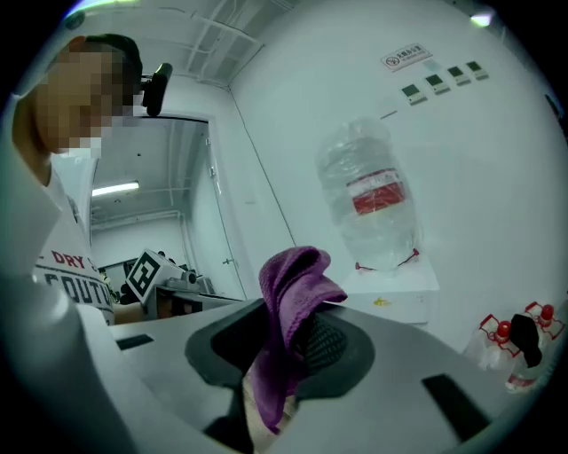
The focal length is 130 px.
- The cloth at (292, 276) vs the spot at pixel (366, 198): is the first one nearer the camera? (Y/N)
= Y
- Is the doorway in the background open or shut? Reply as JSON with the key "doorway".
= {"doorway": "open"}
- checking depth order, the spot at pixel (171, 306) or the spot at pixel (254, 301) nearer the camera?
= spot at pixel (254, 301)
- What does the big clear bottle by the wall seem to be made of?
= Clear plastic
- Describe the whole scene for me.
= A gripper is holding a purple cloth in a white-walled room. A person in a white top and a dark cap stands on the left, near a doorway into another room. A large clear bottle with a red and white label is by the wall, and smaller containers with red caps are at the right.
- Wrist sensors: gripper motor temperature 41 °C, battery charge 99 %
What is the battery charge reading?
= 99 %
